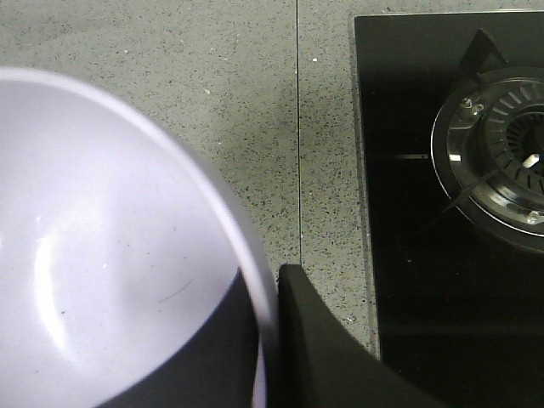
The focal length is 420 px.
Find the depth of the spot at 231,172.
0.398 metres.

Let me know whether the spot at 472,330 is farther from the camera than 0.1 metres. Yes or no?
Yes.

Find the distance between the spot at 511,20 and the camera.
0.445 metres.

